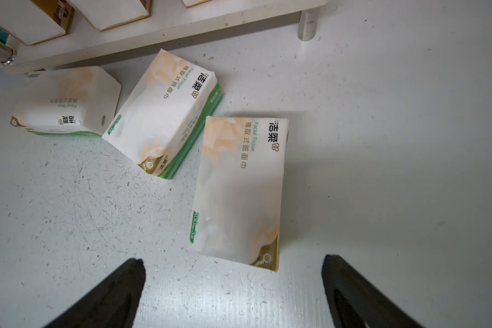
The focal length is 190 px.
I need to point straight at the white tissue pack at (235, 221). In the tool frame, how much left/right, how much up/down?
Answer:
You'd move 0.005 metres right and 0.036 metres down.
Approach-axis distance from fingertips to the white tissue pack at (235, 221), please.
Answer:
0.071 metres or so.
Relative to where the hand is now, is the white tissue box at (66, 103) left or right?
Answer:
Left for the white tissue box at (66, 103).
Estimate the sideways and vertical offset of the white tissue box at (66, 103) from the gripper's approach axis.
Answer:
It's 0.232 metres left and 0.041 metres up in the gripper's frame.
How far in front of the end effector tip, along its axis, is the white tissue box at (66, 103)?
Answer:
That'd be 0.206 metres.
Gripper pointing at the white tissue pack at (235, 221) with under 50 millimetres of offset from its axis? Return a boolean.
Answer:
true
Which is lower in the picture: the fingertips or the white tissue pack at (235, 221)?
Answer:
The fingertips are lower in the picture.
